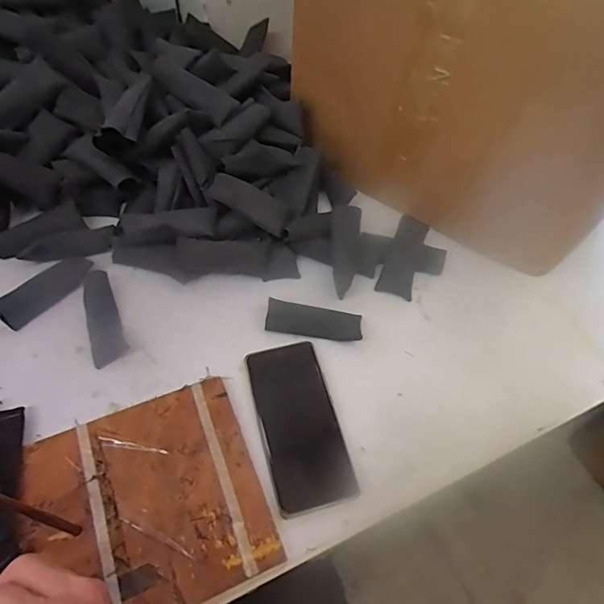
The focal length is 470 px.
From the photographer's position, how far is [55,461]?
0.418 meters

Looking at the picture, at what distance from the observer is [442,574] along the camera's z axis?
1.065 metres

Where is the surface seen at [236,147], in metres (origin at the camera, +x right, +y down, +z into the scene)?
(-0.079, -0.186, 0.561)

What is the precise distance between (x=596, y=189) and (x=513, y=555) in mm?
970

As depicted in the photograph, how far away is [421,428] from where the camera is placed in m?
0.474

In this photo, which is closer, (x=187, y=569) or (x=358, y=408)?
(x=187, y=569)

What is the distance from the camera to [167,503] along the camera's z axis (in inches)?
15.85

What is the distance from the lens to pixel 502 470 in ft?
3.875

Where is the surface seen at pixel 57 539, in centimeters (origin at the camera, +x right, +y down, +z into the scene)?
(-20.3, 19.7, 38.6)

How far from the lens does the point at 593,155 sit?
0.448 meters

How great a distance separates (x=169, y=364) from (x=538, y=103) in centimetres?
44.1

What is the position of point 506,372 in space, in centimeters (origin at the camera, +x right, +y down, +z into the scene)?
(22.3, 7.7, 50.7)

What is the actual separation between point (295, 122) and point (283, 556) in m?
0.498

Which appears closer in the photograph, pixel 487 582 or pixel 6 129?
pixel 6 129

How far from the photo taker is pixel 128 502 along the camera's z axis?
404mm

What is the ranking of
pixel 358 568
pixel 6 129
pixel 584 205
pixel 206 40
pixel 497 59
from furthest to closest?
pixel 358 568, pixel 206 40, pixel 6 129, pixel 584 205, pixel 497 59

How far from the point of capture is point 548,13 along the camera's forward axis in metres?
0.391

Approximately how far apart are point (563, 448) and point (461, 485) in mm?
309

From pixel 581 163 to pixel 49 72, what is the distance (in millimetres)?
606

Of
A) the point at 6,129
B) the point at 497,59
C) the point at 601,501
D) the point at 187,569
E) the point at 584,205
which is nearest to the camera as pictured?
the point at 187,569

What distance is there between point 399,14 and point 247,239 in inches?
10.85

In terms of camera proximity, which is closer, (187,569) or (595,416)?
(187,569)

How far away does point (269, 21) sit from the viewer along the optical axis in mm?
740
